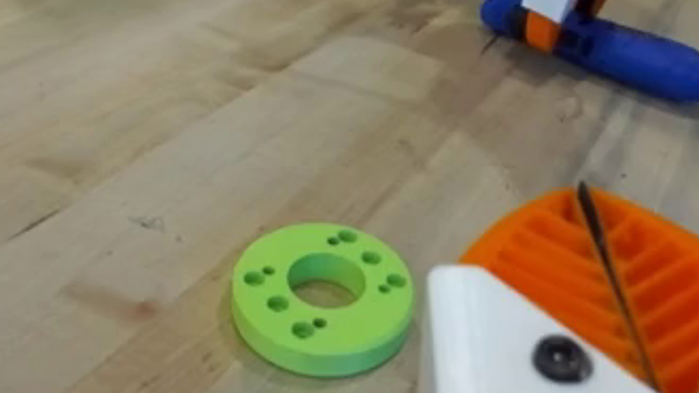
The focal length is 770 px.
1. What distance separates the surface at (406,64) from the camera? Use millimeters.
648 mm
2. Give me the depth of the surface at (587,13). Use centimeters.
64.1 cm
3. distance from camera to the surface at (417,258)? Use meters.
0.457 m
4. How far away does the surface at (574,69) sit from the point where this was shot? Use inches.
26.9 in
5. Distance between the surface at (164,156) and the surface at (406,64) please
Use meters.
0.235 m
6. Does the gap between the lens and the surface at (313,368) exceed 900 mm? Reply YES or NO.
NO
